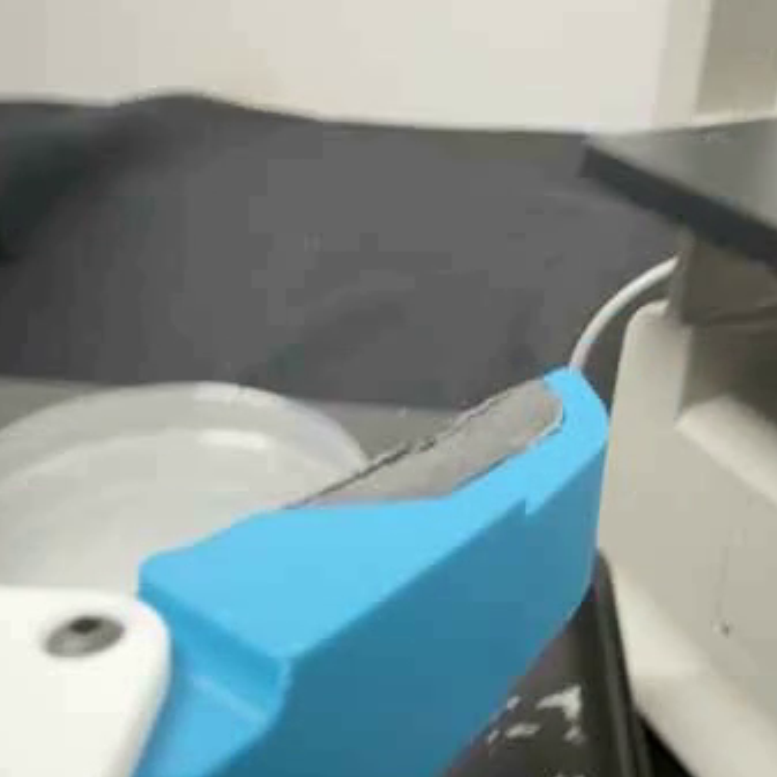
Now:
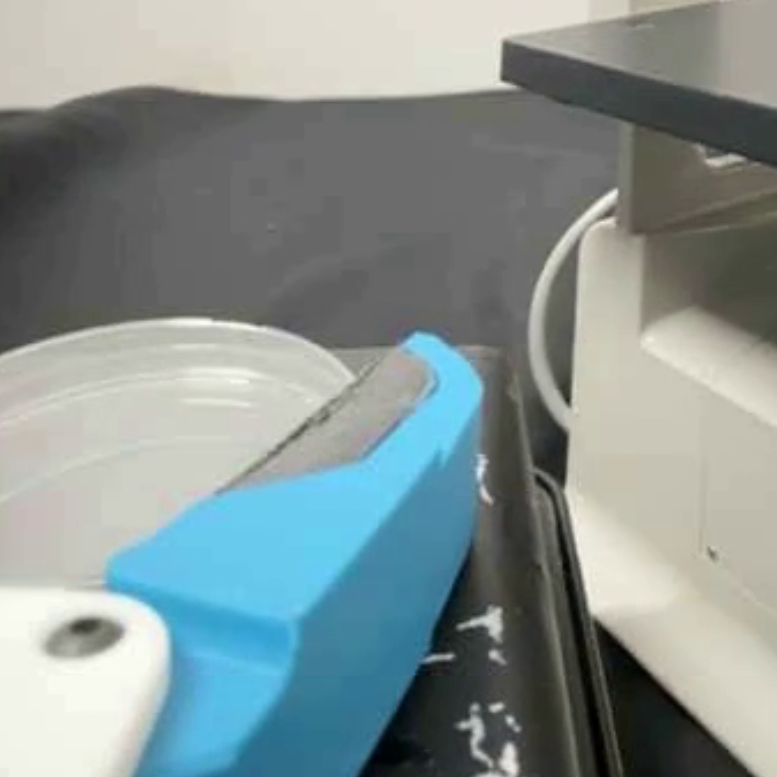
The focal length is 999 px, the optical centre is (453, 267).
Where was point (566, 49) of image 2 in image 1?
[642, 159]
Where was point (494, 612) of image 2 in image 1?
[573, 690]
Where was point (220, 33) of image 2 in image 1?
[269, 48]
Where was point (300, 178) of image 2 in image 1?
[338, 202]
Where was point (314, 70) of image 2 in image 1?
[356, 92]
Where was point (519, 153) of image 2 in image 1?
[551, 199]
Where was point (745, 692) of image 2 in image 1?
[746, 762]
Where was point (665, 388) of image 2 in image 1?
[696, 469]
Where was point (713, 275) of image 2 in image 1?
[750, 367]
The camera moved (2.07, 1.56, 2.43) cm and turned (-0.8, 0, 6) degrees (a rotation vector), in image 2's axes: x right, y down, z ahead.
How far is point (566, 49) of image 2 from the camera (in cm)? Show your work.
Match in image 1: (642, 159)
Lens distortion: small
With the camera's turn undone = (642, 159) rotated by (0.8, 0, -6) degrees = (629, 126)
Disparity in y = 126 - 49 = 77 px
Pixels from centre = 126 - 267 = -141 px
Depth = (focal length * move down - pixels from centre * move ahead) / disparity = (999 * 1.56 - (-141) * 2.43) / 77 = (1558.44 - (-342.63)) / 77 = 1901.07 / 77 = 24.7 cm
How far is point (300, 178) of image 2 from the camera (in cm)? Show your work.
Match in image 1: (338, 202)
Lens distortion: small
With the camera's turn undone = (338, 202) rotated by (0.8, 0, -6) degrees = (331, 200)
Disparity in x = 331 - 300 = 31 px
Pixels from centre = 331 - 453 = -122 px
Depth = (focal length * move right - pixels from centre * move ahead) / disparity = (999 * 2.07 - (-122) * 2.43) / 31 = (2067.93 - (-296.46)) / 31 = 2364.39 / 31 = 76.3 cm
